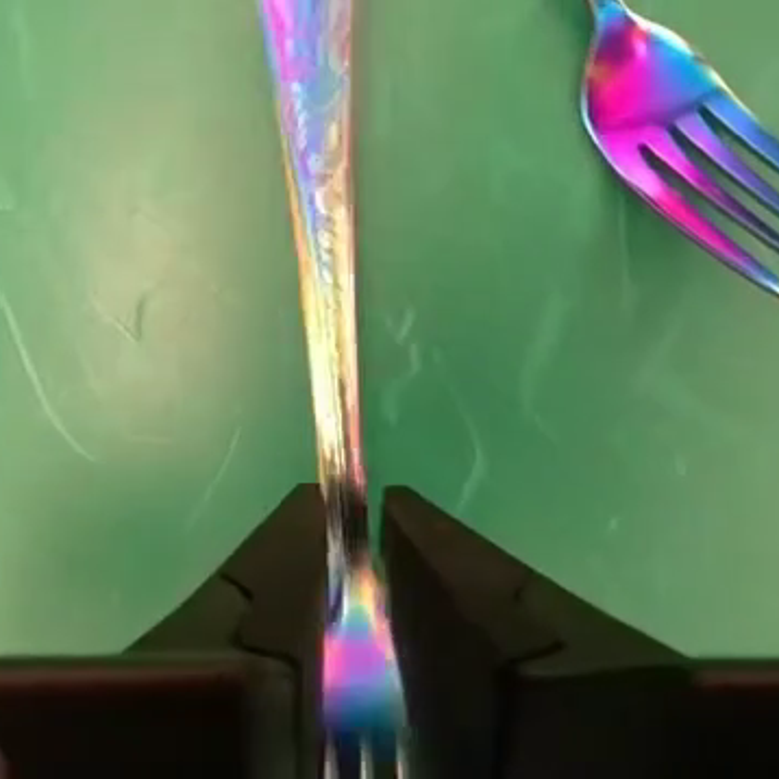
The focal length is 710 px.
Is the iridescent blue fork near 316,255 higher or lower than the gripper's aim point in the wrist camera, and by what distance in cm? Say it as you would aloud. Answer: four centimetres up
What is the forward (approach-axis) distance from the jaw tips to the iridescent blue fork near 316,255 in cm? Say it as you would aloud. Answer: three centimetres
